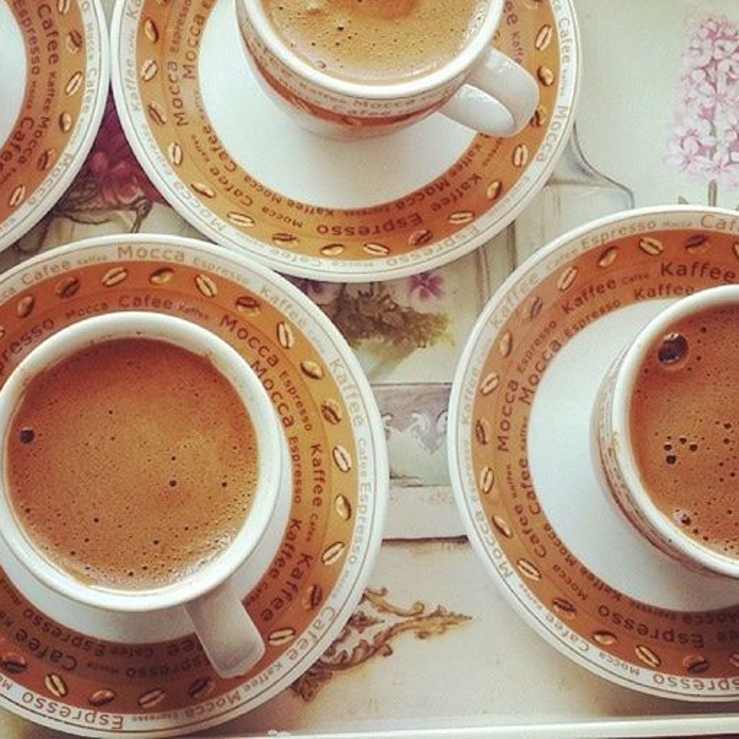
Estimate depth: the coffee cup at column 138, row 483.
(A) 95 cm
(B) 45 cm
B
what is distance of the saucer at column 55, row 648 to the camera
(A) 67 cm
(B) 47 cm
B
